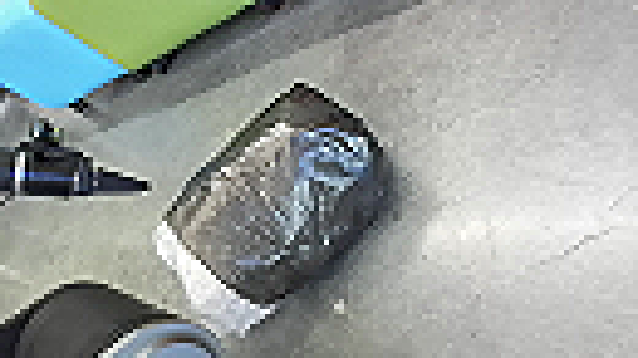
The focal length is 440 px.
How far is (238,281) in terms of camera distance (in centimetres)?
63.6

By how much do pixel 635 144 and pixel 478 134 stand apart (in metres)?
0.197

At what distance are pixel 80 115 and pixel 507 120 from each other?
5.926 ft

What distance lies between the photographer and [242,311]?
65.9cm

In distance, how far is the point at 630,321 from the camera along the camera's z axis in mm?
517

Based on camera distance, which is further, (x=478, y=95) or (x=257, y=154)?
(x=478, y=95)

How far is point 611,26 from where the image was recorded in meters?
0.673

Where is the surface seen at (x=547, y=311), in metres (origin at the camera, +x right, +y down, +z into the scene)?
(0.281, 0.165, 0.567)

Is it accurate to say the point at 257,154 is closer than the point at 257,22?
Yes

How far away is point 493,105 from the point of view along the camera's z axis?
0.723 m

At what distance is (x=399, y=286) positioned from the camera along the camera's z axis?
26.80 inches

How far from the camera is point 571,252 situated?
1.905 feet

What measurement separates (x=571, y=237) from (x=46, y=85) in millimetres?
1708

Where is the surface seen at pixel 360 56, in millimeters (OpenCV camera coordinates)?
(86, -258, 944)

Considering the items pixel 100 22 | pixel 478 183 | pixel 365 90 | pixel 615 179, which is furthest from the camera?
pixel 100 22

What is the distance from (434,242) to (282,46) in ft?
2.295

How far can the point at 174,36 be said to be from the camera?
4.110ft

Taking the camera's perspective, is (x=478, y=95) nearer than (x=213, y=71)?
Yes

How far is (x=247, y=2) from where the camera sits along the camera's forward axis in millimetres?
1115

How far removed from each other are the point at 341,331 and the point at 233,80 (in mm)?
784

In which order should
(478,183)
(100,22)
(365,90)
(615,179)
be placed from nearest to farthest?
(615,179), (478,183), (365,90), (100,22)

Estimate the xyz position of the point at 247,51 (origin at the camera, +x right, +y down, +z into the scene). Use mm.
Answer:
(-202, -361, 1248)

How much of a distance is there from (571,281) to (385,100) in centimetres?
43.9
